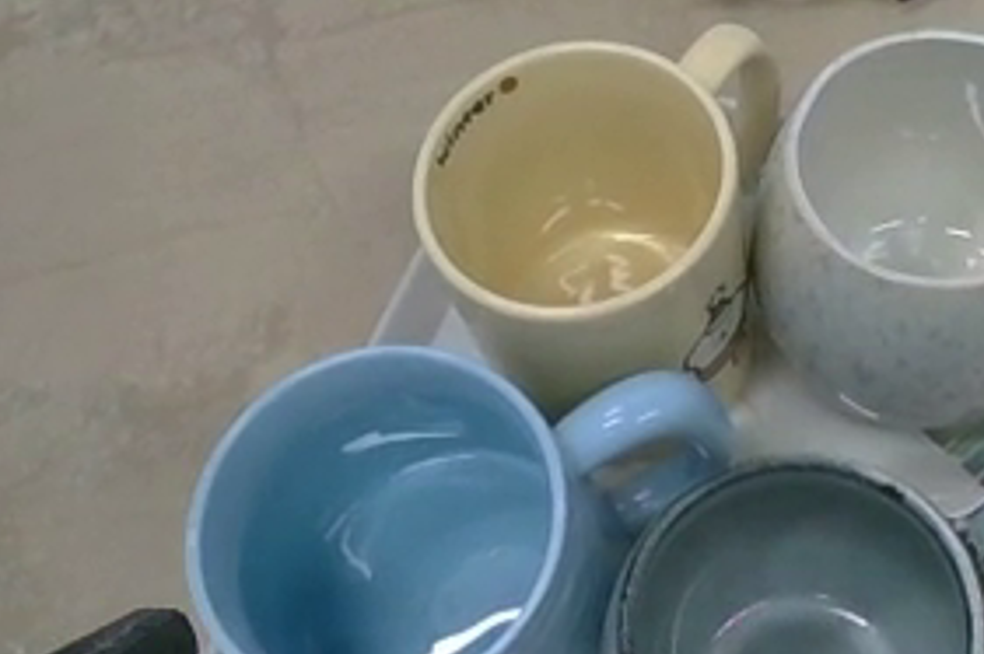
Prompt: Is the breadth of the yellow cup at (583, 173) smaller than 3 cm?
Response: No.

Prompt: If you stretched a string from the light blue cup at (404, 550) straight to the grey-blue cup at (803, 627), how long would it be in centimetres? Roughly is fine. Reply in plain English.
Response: Best guess: 12 cm.

